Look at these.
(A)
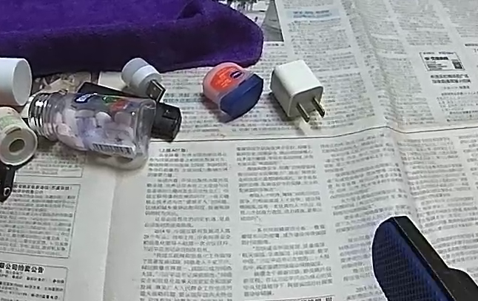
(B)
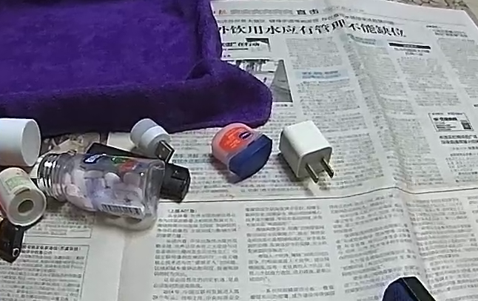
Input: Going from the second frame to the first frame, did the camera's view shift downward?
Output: Yes.
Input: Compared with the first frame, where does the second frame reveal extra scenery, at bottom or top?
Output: Top.
